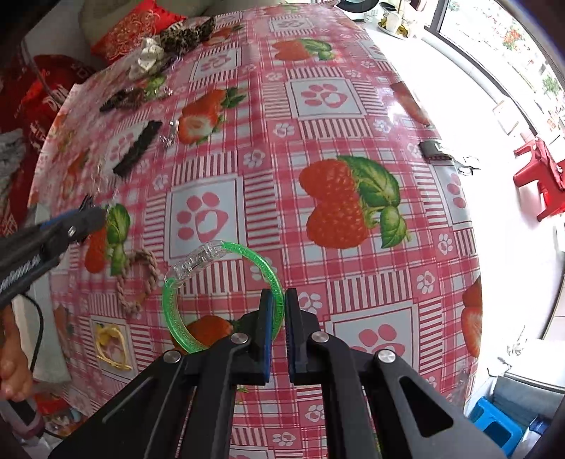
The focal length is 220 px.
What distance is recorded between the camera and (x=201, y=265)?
13.4cm

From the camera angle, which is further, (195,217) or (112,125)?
(112,125)

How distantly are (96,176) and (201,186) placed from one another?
0.608 ft

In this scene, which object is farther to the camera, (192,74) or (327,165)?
(192,74)

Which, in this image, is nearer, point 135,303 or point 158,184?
point 135,303

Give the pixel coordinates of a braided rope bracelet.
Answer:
(139, 279)

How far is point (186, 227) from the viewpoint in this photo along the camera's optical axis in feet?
0.567

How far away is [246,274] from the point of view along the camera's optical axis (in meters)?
0.160

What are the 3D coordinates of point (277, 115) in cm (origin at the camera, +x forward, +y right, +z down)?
(18.7, 0.0, -12.2)

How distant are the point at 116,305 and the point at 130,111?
27.4 centimetres

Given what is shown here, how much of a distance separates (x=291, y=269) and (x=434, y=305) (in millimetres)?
124

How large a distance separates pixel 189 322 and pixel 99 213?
0.377 feet

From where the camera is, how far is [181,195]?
0.181 metres

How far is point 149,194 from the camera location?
0.187m

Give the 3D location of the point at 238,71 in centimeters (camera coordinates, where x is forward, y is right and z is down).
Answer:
(21.3, -4.9, -21.8)

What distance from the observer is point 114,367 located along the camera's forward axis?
0.155 meters

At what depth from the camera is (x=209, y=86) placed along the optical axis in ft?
0.694

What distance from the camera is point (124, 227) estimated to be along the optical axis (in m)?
0.183
